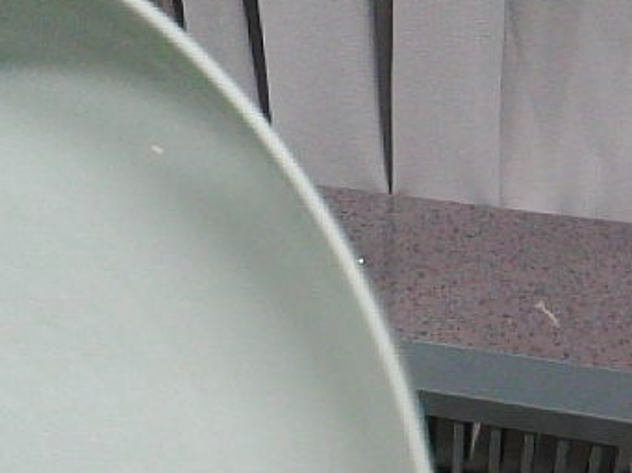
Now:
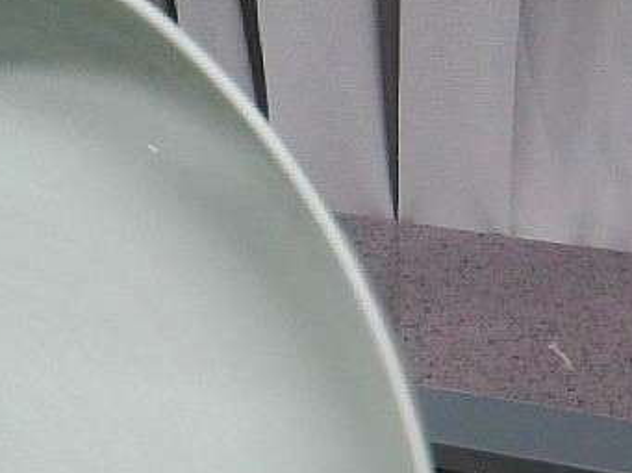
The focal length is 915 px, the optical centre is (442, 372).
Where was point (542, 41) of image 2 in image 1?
[528, 19]
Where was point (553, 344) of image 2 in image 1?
[540, 303]
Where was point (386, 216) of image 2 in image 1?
[381, 189]
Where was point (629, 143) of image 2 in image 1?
[611, 116]
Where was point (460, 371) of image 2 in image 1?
[454, 329]
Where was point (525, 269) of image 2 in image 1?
[514, 237]
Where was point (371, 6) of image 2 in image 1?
out of view
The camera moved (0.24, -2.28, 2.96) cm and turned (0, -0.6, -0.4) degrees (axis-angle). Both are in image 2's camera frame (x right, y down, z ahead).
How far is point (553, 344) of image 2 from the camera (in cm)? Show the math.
In image 1: (540, 303)
Lens distortion: small
Without the rotation = (540, 303) rotated by (0, 0.6, 0.4) degrees = (550, 304)
Shift in y = 304 - 344 = -40 px
Pixels from centre = 304 - 372 = -68 px
Depth = (focal length · move down - pixels from centre · move ahead) / shift = (915 · (-2.28) - (-68) · 2.96) / (-40) = (-2086.2 - (-201.28)) / (-40) = -1884.92 / (-40) = 47.1 cm
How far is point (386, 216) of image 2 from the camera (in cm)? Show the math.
In image 1: (381, 189)
Lens distortion: small
Without the rotation = (381, 189) rotated by (0, 0.6, 0.4) degrees = (392, 189)
Shift in y = 189 - 216 = -27 px
Pixels from centre = 189 - 372 = -183 px
Depth = (focal length · move down - pixels from centre · move ahead) / shift = (915 · (-2.28) - (-183) · 2.96) / (-27) = (-2086.2 - (-541.68)) / (-27) = -1544.52 / (-27) = 57.2 cm
